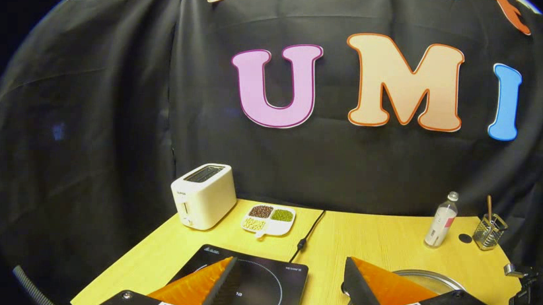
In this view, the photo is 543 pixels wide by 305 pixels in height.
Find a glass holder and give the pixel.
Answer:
(489, 232)

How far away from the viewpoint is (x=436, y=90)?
0.431m

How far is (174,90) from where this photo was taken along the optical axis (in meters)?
0.800

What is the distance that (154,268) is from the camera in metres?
0.410

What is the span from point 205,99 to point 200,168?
28.9 cm

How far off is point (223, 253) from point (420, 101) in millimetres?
672

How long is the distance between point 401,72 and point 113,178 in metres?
1.052

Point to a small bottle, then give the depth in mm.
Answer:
[442,228], 379 mm

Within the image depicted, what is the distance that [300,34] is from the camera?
1.807 ft

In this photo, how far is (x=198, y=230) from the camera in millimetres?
594

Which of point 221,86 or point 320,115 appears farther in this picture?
point 221,86

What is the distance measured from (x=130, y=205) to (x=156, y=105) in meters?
0.485

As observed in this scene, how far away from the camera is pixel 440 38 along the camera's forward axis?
1.237 feet

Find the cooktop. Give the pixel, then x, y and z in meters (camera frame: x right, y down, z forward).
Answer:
(259, 287), at (-0.030, 0.288, 0.324)

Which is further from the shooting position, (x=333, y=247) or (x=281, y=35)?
(x=281, y=35)

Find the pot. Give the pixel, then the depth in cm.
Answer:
(431, 279), 26.7 cm

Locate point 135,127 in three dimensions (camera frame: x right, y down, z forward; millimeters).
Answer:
(-557, -130, 732)

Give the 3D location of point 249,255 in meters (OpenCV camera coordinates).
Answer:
(-0.055, 0.258, 0.416)

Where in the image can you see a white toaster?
(203, 195)

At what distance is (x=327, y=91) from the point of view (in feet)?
1.862

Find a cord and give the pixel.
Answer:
(303, 241)

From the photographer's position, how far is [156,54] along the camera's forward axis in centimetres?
71.7

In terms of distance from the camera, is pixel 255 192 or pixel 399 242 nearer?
pixel 399 242
